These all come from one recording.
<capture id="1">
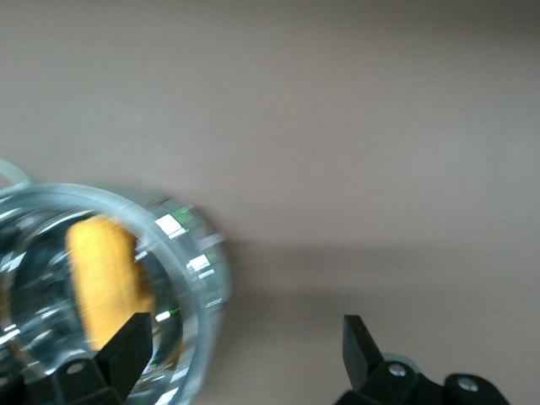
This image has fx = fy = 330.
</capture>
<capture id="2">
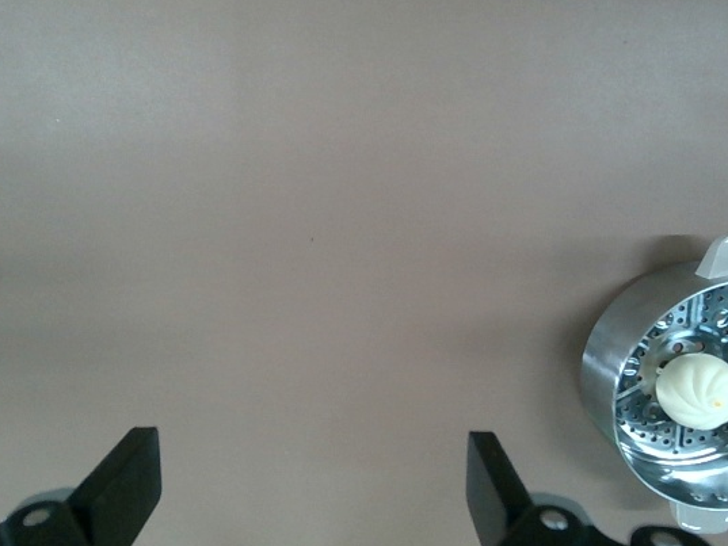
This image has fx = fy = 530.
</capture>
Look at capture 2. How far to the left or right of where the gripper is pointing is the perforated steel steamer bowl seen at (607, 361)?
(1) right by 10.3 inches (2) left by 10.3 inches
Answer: (1) right by 10.3 inches
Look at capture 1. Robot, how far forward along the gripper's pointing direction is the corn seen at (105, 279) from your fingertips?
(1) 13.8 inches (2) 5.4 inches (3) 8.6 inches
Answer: (2) 5.4 inches
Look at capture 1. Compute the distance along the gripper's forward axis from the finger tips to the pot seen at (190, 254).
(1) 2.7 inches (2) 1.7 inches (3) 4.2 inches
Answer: (3) 4.2 inches
